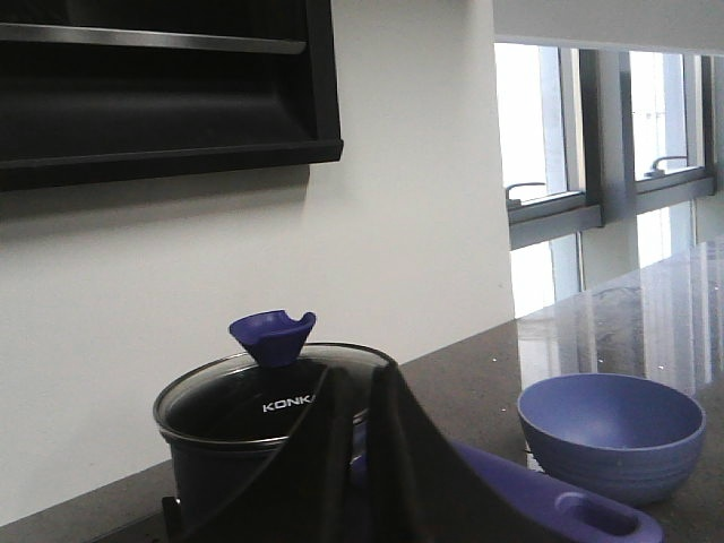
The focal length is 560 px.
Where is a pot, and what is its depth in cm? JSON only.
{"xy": [244, 448], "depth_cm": 31.7}
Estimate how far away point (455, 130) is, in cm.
84.4
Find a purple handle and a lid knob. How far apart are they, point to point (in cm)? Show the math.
Purple handle: at (554, 506), depth ≈ 21.2 cm
Lid knob: at (273, 336), depth ≈ 38.0 cm
Difference in the image plane ≈ 13.8 cm
Depth difference = 38.0 - 21.2 = 16.8 cm
Total distance = √(difference in the image plane² + depth difference²) = √(13.8² + 16.8²) = 21.7 cm
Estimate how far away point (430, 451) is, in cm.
8.0
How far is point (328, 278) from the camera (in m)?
0.72
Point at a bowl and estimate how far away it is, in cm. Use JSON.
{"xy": [611, 434], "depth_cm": 52.2}
